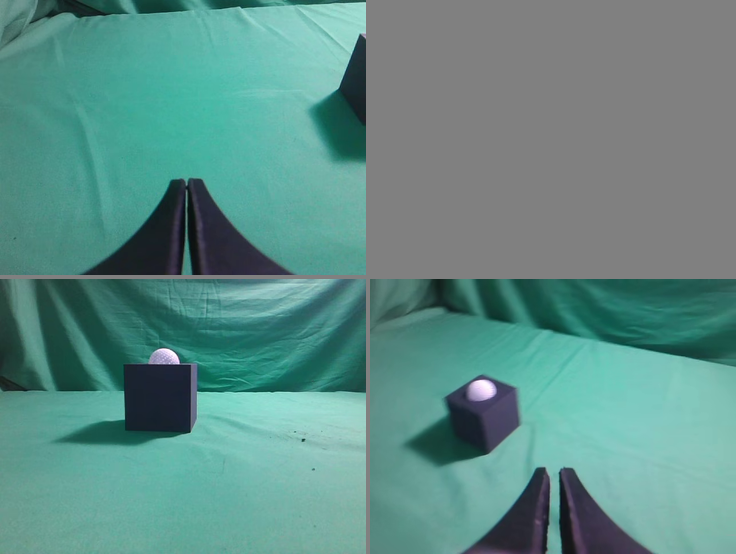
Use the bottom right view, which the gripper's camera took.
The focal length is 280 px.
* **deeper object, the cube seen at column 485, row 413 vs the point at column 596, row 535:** The cube seen at column 485, row 413.
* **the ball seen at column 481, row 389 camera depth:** 41.9 centimeters.
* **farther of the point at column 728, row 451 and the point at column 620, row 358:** The point at column 620, row 358.
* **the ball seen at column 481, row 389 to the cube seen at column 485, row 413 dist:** 4.0 centimeters.
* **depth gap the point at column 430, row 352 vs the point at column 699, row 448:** 31.0 centimeters.
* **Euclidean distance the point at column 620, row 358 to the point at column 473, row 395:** 38.1 centimeters.
